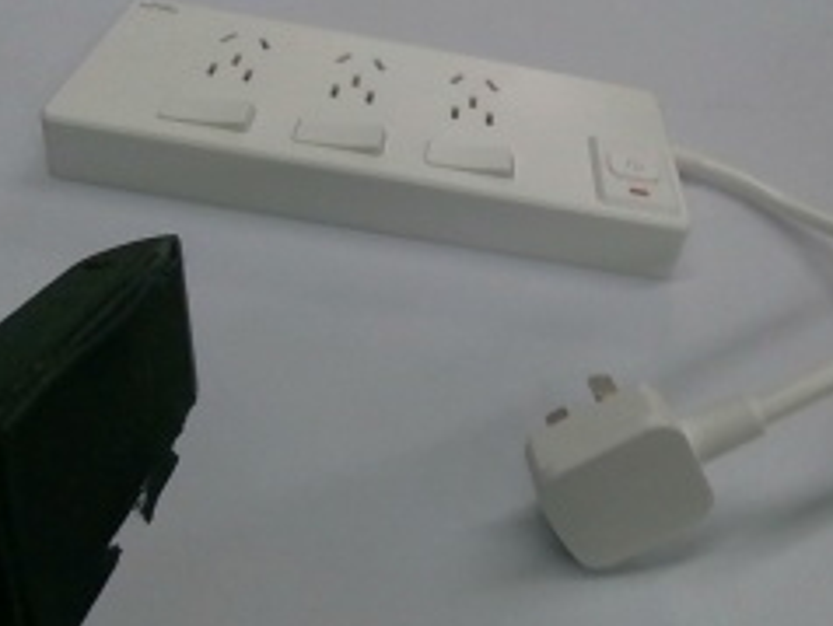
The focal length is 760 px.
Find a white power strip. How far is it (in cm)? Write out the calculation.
Position in the image: (222, 106)
Edges: (67, 80), (677, 186)
Size in pixels = √((677 - 67)² + (186 - 80)²) = 619 px
True size ≈ 21.1 cm
Depth = focal length × true size / size in pixels = 760 × 21.1 / 619 = 25.9 cm
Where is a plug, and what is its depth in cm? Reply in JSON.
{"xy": [614, 456], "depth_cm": 16.6}
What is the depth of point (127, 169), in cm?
24.7
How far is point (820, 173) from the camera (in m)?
0.341
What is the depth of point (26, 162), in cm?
25.5
